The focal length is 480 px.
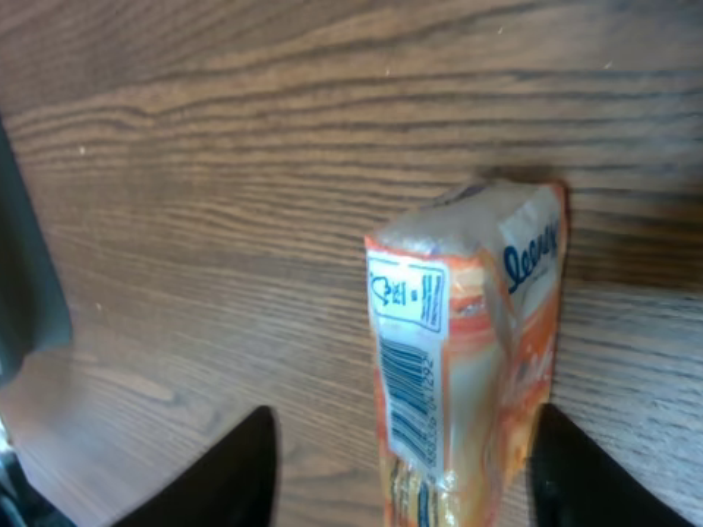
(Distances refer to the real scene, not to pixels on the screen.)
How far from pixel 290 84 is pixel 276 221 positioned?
50 mm

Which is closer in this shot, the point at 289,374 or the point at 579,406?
the point at 579,406

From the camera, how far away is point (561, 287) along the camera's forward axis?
0.118 metres

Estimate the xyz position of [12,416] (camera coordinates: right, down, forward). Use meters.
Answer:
(-0.380, 0.173, 0.573)

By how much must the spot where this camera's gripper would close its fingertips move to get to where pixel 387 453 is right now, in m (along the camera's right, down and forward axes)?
(-0.001, 0.006, 0.006)

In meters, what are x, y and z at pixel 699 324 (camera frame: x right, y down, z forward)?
(0.079, 0.014, 0.100)

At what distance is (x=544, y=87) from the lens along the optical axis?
0.106 meters

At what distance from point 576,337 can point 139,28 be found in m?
0.196

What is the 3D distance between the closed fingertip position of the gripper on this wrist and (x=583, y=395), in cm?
6.2

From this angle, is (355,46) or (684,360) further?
(355,46)

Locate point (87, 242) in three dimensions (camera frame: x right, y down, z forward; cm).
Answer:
(-15.2, -1.2, 29.2)

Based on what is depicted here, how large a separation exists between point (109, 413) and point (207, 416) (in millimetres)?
142

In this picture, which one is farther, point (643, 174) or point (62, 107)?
point (62, 107)

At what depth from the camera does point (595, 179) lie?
10.5cm

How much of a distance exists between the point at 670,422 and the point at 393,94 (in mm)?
112

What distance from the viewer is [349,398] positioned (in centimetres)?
18.7

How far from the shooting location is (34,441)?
550mm

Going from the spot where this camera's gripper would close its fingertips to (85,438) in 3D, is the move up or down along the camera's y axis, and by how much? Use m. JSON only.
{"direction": "down", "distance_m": 0.116}

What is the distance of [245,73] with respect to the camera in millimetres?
166

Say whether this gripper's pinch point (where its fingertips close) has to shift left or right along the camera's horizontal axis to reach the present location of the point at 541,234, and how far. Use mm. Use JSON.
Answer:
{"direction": "right", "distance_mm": 30}

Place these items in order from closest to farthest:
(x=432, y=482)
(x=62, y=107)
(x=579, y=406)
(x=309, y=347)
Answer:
(x=432, y=482), (x=579, y=406), (x=309, y=347), (x=62, y=107)

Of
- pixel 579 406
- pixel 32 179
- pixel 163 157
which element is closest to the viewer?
pixel 579 406

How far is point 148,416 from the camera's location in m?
0.322

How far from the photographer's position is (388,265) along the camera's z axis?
0.083m

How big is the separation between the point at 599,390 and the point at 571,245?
41 millimetres

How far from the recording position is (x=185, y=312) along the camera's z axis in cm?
24.7

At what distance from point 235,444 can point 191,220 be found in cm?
15.6
